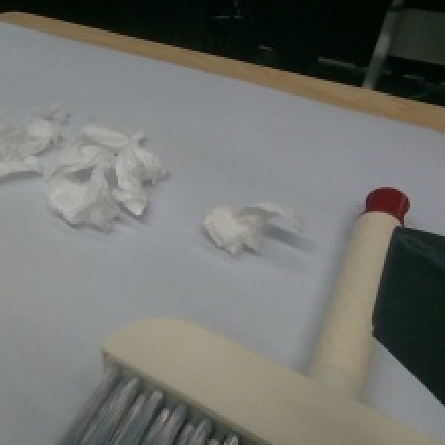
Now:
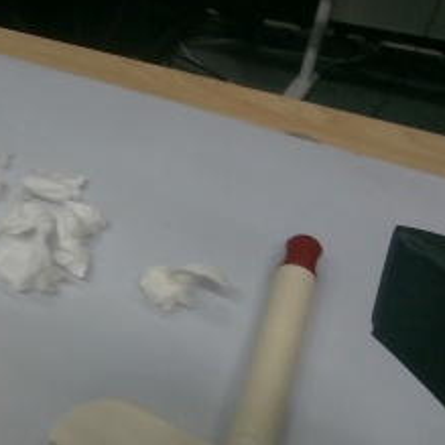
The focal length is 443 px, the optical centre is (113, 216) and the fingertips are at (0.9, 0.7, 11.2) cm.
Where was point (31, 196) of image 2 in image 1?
[89, 142]
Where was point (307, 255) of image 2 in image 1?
[393, 204]
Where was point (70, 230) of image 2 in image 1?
[129, 169]
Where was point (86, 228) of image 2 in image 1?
[146, 172]
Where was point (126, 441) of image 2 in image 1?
[189, 361]
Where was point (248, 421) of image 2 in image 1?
[331, 357]
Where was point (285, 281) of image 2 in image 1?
[368, 227]
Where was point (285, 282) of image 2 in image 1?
[369, 228]
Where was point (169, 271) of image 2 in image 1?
[237, 210]
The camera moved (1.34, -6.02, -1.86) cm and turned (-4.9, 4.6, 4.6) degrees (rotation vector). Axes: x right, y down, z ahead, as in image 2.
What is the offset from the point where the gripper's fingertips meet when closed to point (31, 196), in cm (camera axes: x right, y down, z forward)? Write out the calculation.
Same point in image 1: (89, 142)
Lens distortion: small
Without the rotation = (89, 142) rotated by (4.9, -4.6, -4.6) degrees = (45, 105)
Parallax in y = 105 − 196 = -91 px
Pixels from centre = 105 − 216 = -111 px
Depth = (focal length × move down − pixels from centre × move ahead) ÷ parallax = (443 × (-6.02) − (-111) × (-1.86)) ÷ (-91) = (-2666.86 − 206.46) ÷ (-91) = -2873.32 ÷ (-91) = 31.6 cm
Right of the camera = (x − centre x) × depth ÷ focal length = (31 − 113) × 31.6 ÷ 443 = -5.8 cm
Down from the camera = (y − centre y) × depth ÷ focal length = (196 − 216) × 31.6 ÷ 443 = -1.4 cm
From the fingertips = (right, down, depth) − fingertips = (-5.8, -1.4, 31.6) − (0.9, 0.7, 11.2) = (-6.7, -2.1, 20.4) cm
Would the fingertips close on that exact spot? no
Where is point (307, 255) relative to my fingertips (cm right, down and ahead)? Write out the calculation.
Same point in image 1: (393, 204)
Lens distortion: small
Without the rotation = (393, 204) rotated by (4.9, -4.6, -4.6) degrees = (344, 147)
Parallax in y = 147 − 255 = -108 px
Pixels from centre = 147 − 216 = -69 px
Depth = (focal length × move down − pixels from centre × move ahead) ÷ parallax = (443 × (-6.02) − (-69) × (-1.86)) ÷ (-108) = (-2666.86 − 128.34) ÷ (-108) = -2795.2 ÷ (-108) = 25.9 cm
Right of the camera = (x − centre x) × depth ÷ focal length = (307 − 113) × 25.9 ÷ 443 = 11.3 cm
Down from the camera = (y − centre y) × depth ÷ focal length = (255 − 216) × 25.9 ÷ 443 = 2.3 cm
From the fingertips = (right, down, depth) − fingertips = (11.3, 2.3, 25.9) − (0.9, 0.7, 11.2) = (10.4, 1.6, 14.7) cm
Would the fingertips close on that exact spot? no
